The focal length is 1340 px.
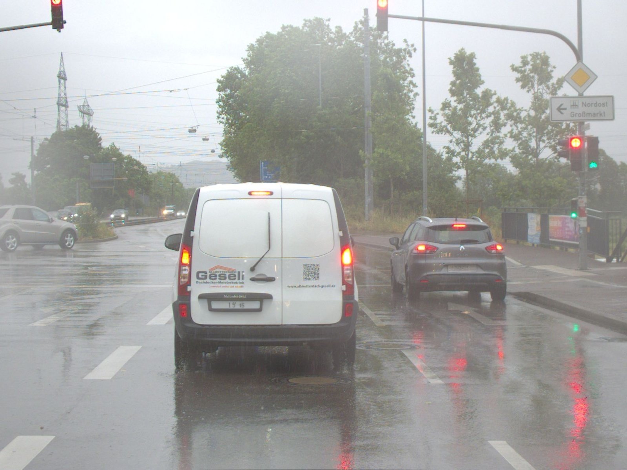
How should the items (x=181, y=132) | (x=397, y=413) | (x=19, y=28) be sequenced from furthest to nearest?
1. (x=19, y=28)
2. (x=181, y=132)
3. (x=397, y=413)

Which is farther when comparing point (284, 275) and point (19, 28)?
point (19, 28)

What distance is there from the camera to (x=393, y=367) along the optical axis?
12205mm

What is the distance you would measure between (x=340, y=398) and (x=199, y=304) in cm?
155

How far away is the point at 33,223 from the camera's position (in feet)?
166

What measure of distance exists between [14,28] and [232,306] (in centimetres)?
2111

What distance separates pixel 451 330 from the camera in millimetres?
22792

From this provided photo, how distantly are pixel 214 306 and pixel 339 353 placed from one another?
1243 millimetres

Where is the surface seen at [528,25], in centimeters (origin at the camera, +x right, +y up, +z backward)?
(512, 497, -3199)

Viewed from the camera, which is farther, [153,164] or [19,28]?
[19,28]

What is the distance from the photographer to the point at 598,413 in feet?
105

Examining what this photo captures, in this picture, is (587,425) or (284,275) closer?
(284,275)

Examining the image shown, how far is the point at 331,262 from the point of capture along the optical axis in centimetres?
1234

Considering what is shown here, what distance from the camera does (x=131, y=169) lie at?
12.1m

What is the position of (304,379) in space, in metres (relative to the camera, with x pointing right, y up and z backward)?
(-0.08, -1.31, -12.25)

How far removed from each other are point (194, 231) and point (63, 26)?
62.1 ft

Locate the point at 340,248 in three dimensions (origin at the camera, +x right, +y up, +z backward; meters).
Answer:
(0.25, -0.13, -12.33)

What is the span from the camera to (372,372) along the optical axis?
12535 millimetres

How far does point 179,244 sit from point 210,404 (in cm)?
313

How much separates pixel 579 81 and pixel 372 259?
20.8 m

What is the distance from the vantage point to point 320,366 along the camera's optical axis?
1222cm

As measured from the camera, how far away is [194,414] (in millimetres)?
12141

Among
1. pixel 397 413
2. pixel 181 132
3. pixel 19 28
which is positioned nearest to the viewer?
pixel 397 413
